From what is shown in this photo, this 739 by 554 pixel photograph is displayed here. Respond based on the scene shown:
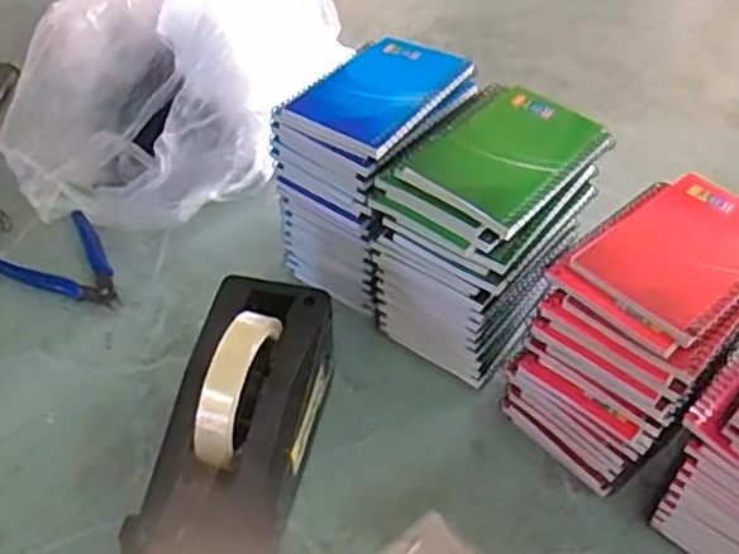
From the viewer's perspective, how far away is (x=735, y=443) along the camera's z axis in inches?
16.21

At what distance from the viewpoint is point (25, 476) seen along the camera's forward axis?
51.8 cm

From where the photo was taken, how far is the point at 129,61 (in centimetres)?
72.0

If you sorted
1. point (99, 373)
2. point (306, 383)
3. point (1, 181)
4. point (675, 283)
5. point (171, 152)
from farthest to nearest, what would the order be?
point (1, 181) > point (171, 152) > point (99, 373) > point (306, 383) > point (675, 283)

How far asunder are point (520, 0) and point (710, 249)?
755 mm

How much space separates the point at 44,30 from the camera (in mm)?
722

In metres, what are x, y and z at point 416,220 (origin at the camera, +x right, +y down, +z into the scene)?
(0.031, -0.037, 0.507)

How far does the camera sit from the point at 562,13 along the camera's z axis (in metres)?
1.075

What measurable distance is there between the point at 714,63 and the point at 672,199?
55.3 centimetres

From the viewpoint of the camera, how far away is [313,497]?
0.516m

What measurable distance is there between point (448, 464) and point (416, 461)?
22 millimetres

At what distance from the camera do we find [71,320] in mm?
612

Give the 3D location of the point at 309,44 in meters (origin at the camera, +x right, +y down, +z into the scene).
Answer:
(-0.057, -0.221, 0.733)

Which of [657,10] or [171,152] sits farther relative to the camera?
[657,10]

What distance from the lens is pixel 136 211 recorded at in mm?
663

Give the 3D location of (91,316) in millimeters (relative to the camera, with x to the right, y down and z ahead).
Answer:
(-222, 32, 614)

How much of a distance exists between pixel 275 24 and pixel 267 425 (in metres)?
0.423

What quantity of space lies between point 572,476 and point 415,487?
4.29 inches

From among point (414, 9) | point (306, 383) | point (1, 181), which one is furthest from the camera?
point (414, 9)

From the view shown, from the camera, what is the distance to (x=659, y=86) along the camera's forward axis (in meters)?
0.908

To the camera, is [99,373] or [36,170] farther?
[36,170]

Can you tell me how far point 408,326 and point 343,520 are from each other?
0.149 m

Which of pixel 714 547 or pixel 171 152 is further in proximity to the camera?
pixel 171 152
